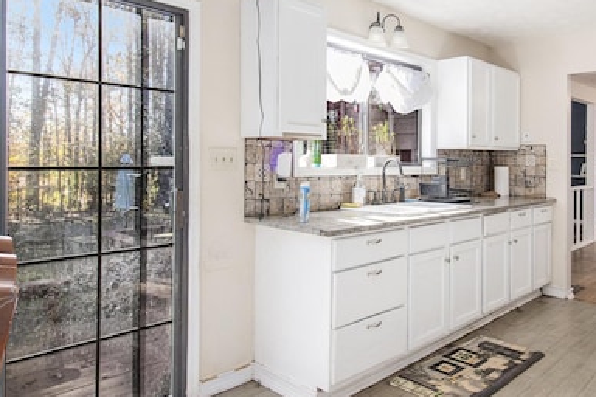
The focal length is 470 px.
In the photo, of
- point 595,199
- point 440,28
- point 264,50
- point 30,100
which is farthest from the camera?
point 595,199

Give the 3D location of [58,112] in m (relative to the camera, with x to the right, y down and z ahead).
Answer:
(-1.03, -0.39, 2.20)

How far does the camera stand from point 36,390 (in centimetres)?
227

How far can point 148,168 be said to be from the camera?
2.48 metres

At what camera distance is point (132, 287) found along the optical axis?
2.50m

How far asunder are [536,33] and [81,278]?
4.10 metres

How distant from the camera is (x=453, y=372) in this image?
2.78 meters

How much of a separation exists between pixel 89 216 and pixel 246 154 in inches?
34.0

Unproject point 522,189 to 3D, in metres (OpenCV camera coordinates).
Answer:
(2.24, -0.09, 4.45)

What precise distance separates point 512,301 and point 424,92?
188cm

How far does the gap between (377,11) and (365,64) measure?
1.38 feet

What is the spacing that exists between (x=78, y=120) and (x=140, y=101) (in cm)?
30

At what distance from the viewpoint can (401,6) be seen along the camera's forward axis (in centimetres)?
352

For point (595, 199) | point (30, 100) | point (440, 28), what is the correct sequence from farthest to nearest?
point (595, 199) → point (440, 28) → point (30, 100)

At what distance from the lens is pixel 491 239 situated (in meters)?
3.41

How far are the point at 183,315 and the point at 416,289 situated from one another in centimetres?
132

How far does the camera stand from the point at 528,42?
14.1 feet

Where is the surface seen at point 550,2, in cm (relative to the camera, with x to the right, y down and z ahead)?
(191, -148, 327)

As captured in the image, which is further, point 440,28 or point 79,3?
point 440,28

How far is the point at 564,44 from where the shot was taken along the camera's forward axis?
405cm

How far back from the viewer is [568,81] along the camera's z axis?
4073 millimetres

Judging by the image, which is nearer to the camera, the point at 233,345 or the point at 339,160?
the point at 233,345

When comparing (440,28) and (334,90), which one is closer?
(334,90)
